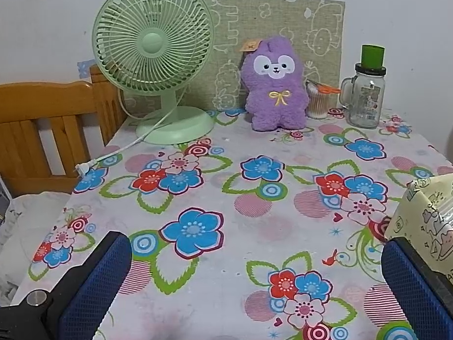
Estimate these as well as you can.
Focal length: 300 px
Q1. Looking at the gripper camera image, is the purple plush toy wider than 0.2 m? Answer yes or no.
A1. no

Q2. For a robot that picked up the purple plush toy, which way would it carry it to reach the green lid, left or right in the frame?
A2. right

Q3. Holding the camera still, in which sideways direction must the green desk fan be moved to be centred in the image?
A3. right

